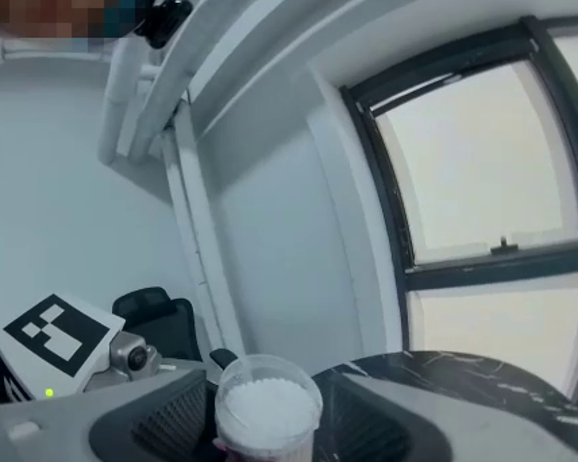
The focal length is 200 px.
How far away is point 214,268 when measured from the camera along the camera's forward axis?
0.86 meters

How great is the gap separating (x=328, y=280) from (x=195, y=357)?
870mm

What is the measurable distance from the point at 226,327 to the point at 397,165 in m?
1.07

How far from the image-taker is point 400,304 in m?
0.80

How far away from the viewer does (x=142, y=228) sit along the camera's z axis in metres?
1.07

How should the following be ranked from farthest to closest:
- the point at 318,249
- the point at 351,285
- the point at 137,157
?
1. the point at 137,157
2. the point at 318,249
3. the point at 351,285

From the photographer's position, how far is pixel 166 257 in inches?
44.75

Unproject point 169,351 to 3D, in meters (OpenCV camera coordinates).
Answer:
(-0.650, 0.643, 0.864)

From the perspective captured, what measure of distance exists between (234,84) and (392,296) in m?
1.21

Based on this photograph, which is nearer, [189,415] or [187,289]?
[189,415]

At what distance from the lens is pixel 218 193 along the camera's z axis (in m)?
1.10

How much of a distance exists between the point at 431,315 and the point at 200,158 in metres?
1.50

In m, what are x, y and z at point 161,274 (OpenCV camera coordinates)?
(-0.780, 0.248, 1.080)

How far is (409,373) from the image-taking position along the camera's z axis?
0.47m

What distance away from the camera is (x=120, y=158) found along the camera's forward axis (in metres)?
1.07

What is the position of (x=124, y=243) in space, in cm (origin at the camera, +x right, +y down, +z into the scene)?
(-95.2, 3.9, 97.4)

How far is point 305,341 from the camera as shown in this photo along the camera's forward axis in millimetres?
816

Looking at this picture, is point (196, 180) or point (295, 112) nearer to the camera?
point (295, 112)

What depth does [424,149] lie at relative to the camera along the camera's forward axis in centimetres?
79.3

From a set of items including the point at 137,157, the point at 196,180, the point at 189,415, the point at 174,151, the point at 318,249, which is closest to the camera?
the point at 189,415

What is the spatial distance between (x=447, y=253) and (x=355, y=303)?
0.50 meters

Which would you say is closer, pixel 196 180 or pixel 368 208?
pixel 368 208

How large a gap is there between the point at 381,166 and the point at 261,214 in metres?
0.56
